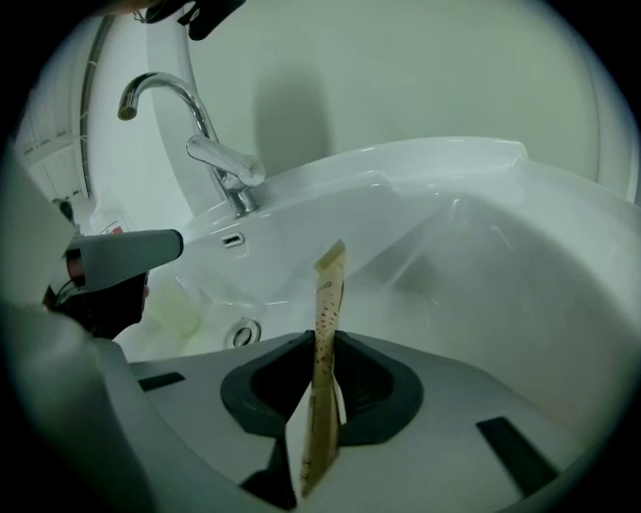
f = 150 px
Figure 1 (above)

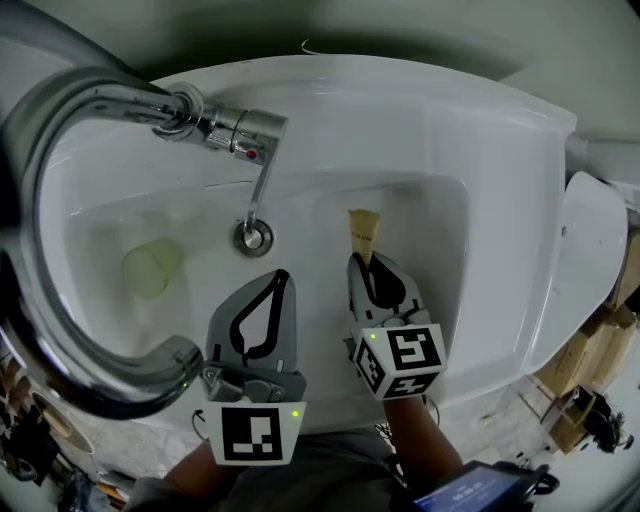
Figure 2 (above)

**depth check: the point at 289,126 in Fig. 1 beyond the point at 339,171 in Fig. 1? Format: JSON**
{"result": true}

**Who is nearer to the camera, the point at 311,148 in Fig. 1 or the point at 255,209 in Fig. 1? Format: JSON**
{"result": "point at 255,209 in Fig. 1"}

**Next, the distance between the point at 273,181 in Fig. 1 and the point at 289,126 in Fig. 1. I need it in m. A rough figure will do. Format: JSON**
{"result_m": 0.18}

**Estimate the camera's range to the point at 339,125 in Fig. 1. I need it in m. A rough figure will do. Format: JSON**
{"result_m": 0.27}

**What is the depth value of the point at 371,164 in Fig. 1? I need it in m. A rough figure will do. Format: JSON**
{"result_m": 0.19}

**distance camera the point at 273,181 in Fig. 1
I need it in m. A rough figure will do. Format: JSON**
{"result_m": 0.23}

